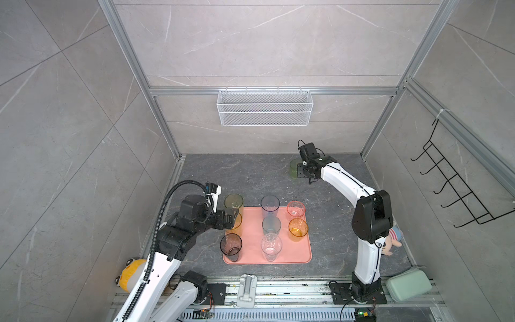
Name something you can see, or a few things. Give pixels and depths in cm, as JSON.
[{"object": "clear glass", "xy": [271, 247], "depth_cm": 86.1}, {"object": "tall dark grey glass", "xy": [230, 247], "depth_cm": 84.4}, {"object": "tall green glass", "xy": [236, 201], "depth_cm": 88.4}, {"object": "pink glass", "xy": [296, 209], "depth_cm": 95.7}, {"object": "teal dimpled glass", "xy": [271, 224], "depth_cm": 89.7}, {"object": "tall blue glass", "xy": [270, 203], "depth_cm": 88.0}]
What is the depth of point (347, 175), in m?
0.617
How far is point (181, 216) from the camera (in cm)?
51.6
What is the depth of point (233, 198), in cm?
85.9
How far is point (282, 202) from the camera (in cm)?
101.1
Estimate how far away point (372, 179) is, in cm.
118.1
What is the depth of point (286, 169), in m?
1.166
